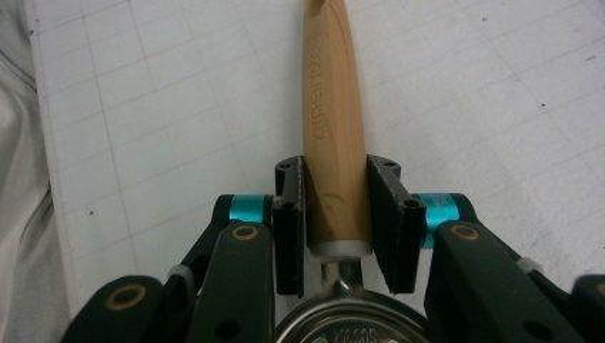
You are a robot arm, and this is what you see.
### Say whether the point at (63,103) is located less than 0.3 metres from the camera that shot this.
Yes.

### dist the point at (137,37) to the white gridded mat located at (143,107) in meters?
Roughly 0.039 metres.

### Which is nearer in depth, the wooden handle located at (330,136) or the point at (600,109)?
The wooden handle located at (330,136).

### Is the point at (588,203) located more distant from the camera compared to the white gridded mat located at (143,107)?
No.

### What's farther from the viewpoint: the point at (62,80) or the point at (445,217)?
The point at (62,80).

### What distance separates the point at (137,37) from the camera in meters?
Roughly 0.146 metres.

